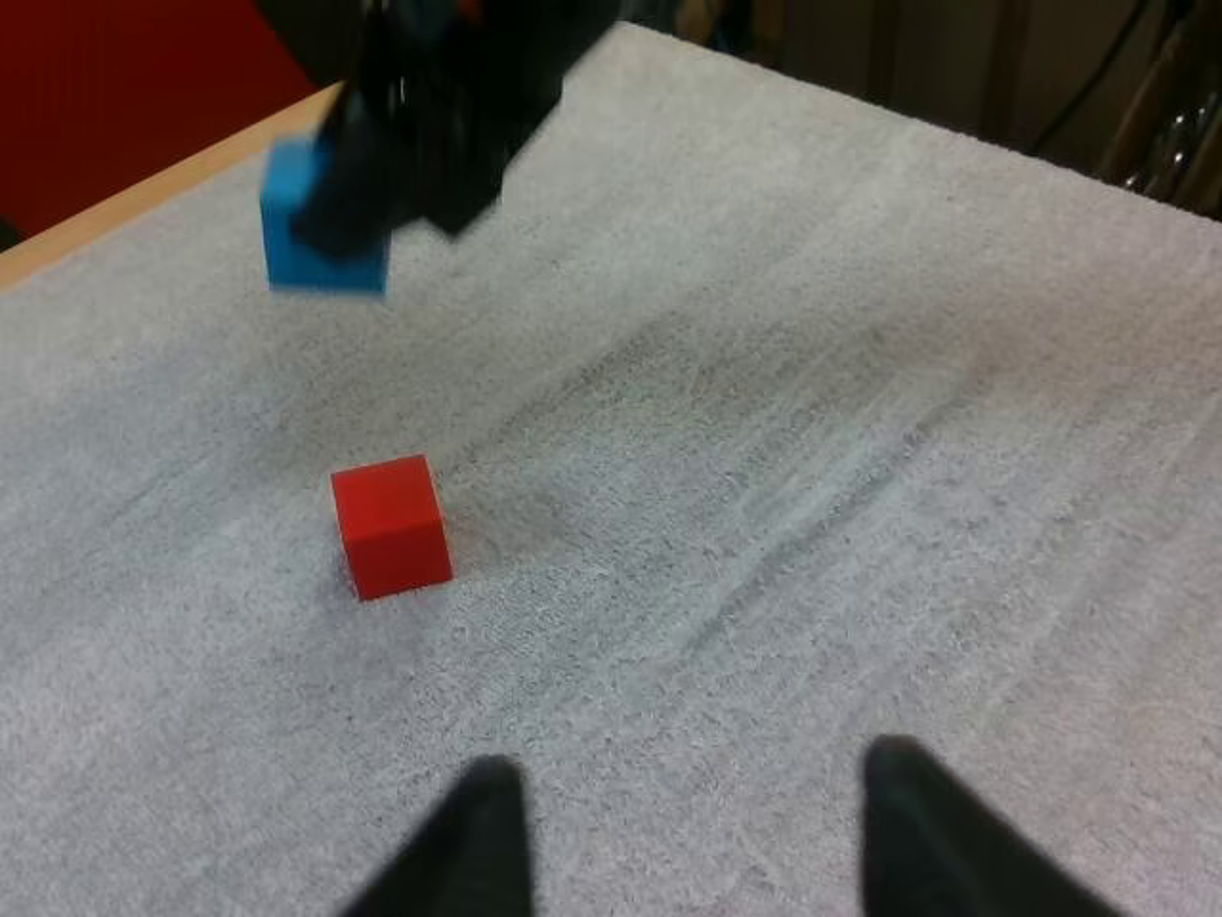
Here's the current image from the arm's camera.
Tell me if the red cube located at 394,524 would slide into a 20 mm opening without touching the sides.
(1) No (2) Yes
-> (1)
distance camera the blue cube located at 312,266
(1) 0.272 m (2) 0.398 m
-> (2)
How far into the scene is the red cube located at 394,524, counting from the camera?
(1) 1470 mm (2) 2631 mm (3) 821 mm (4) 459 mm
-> (4)
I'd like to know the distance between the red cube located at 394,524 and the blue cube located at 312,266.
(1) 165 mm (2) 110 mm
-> (2)
